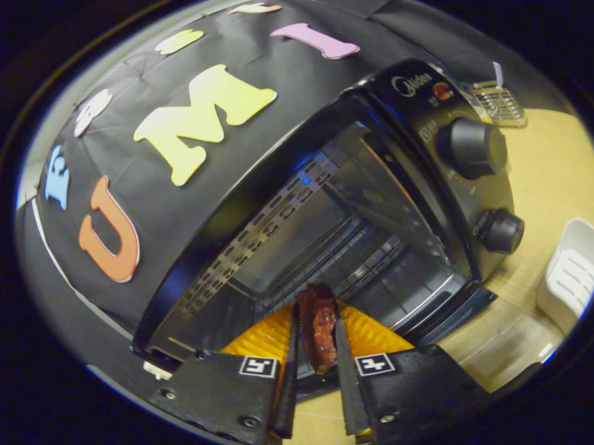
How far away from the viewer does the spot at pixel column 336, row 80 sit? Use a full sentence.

The camera is separated from the spot at pixel column 336, row 80 by 38.3 centimeters.

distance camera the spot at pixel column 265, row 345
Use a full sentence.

Relative to the camera, the spot at pixel column 265, row 345 sits at a depth of 8.2 centimeters.

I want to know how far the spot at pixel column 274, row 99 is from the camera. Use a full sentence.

Along the camera's viewing axis, the spot at pixel column 274, row 99 is 39.5 centimeters out.

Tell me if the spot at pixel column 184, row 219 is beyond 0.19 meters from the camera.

Yes.

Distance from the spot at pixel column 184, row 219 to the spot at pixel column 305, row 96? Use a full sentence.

The distance from the spot at pixel column 305, row 96 to the spot at pixel column 184, row 219 is 44.3 centimeters.

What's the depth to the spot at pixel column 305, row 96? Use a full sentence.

The camera is separated from the spot at pixel column 305, row 96 by 39.3 centimeters.

